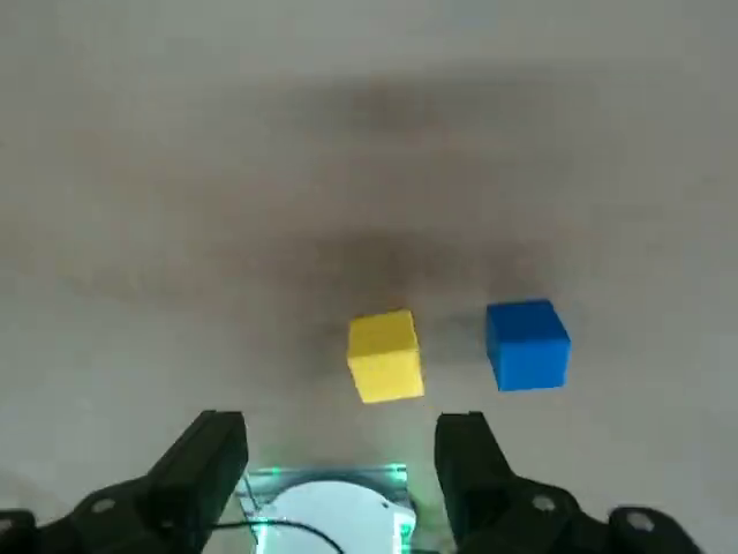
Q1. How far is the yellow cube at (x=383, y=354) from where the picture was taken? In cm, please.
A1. 32.5 cm

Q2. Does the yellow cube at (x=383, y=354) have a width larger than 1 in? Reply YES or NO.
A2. YES

